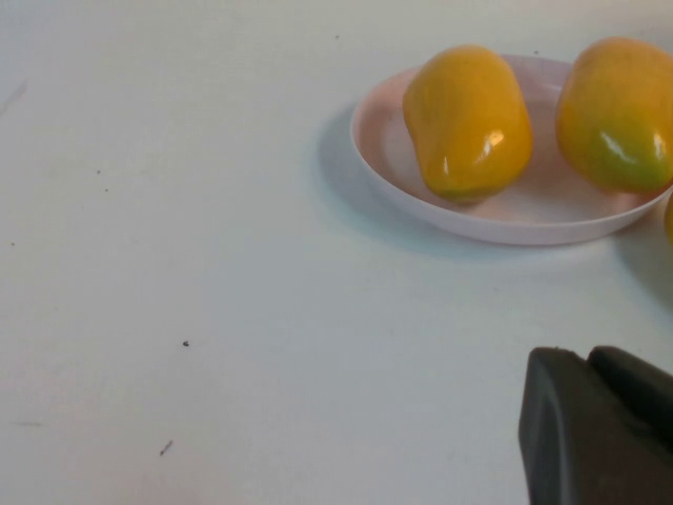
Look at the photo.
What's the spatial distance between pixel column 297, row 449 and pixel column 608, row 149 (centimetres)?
Approx. 20.0 centimetres.

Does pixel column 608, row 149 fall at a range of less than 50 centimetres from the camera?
Yes.

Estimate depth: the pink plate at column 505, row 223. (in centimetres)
Approx. 30.5 centimetres.

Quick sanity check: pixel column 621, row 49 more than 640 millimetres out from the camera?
No.

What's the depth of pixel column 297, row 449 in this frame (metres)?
Approx. 0.243 metres.

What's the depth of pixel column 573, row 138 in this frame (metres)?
Approx. 0.319 metres.

